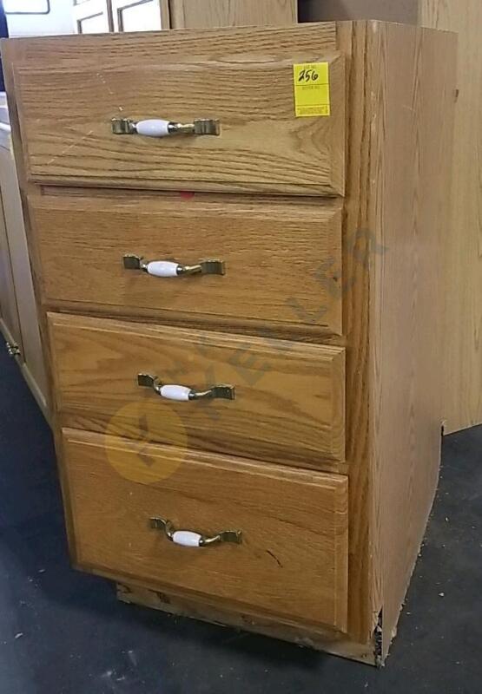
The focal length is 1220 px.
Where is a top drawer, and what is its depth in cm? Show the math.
Pixel: (184, 100)
Edges: (20, 113), (343, 121)
Apparent size = √((343 − 20)² + (121 − 113)²) = 323 px
True size ≈ 38.3 cm
Depth = focal length × true size / apparent size = 1220 × 38.3 / 323 = 144.7 cm
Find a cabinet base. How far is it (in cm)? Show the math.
Pixel: (249, 622)
Edges: (119, 591), (377, 658)
Apparent size = √((377 − 119)² + (658 − 591)²) = 267 px
True size ≈ 38.1 cm
Depth = focal length × true size / apparent size = 1220 × 38.1 / 267 = 174.1 cm
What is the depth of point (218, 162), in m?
1.44
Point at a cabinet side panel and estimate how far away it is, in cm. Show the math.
Pixel: (409, 286)
Edges: (383, 651), (413, 30)
Apparent size = √((413 − 383)² + (651 − 30)²) = 622 px
True size ≈ 83.4 cm
Depth = focal length × true size / apparent size = 1220 × 83.4 / 622 = 163.6 cm
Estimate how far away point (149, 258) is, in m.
1.51
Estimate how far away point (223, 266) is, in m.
1.48
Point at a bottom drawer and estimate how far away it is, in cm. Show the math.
Pixel: (209, 505)
Edges: (69, 484), (345, 565)
Apparent size = √((345 − 69)² + (565 − 484)²) = 288 px
True size ≈ 37.7 cm
Depth = focal length × true size / apparent size = 1220 × 37.7 / 288 = 159.7 cm
